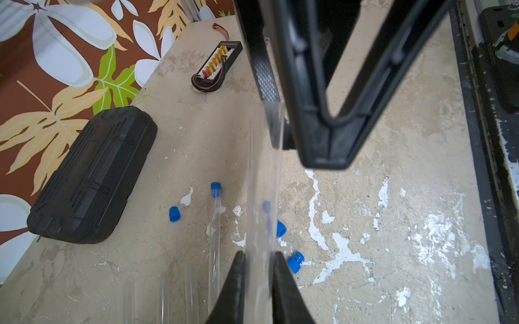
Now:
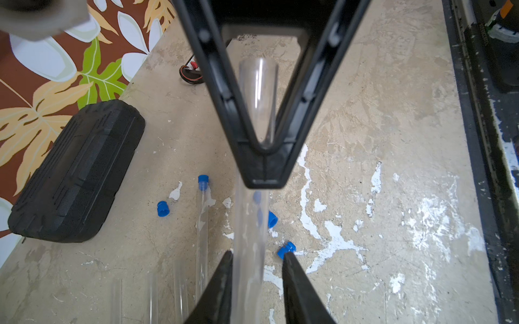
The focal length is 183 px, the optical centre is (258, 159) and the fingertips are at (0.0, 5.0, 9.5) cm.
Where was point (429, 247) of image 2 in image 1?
[434, 263]
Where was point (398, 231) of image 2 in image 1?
[404, 245]
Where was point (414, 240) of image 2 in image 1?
[420, 255]
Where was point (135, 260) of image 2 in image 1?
[146, 263]
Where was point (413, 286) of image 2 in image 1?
[419, 300]
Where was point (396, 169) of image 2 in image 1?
[403, 184]
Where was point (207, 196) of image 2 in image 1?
[218, 204]
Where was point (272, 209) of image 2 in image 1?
[281, 219]
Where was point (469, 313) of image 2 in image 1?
out of view
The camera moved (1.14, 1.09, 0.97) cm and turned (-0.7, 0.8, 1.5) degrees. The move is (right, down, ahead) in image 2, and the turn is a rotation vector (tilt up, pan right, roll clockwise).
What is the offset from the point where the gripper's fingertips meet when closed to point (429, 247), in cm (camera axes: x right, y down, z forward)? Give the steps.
Same point in image 1: (434, 263)
Lens distortion: small
Corrected for the turn = (434, 263) rotated by (0.7, -0.8, -1.5) degrees = (431, 254)
Shift in y = 254 − 247 = 7 px, too small to triangulate
Depth ≈ 18.5 cm
Right of the camera ≈ 17.4 cm
Down from the camera ≈ 8.4 cm
From the fingertips = (right, down, depth) − fingertips = (17.4, 8.4, 18.5) − (0.0, 5.0, 9.5) = (17.4, 3.4, 9.0) cm
Between the fingers? no
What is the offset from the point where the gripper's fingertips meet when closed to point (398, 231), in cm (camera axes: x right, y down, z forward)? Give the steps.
Same point in image 1: (404, 245)
Lens distortion: small
Corrected for the turn = (404, 245) rotated by (0.7, -0.8, -1.5) degrees = (401, 238)
Shift in y = 238 − 231 = 7 px, too small to triangulate
Depth ≈ 19.7 cm
Right of the camera ≈ 15.1 cm
Down from the camera ≈ 7.2 cm
From the fingertips = (right, down, depth) − fingertips = (15.1, 7.2, 19.7) − (0.0, 5.0, 9.5) = (15.1, 2.2, 10.2) cm
Between the fingers? no
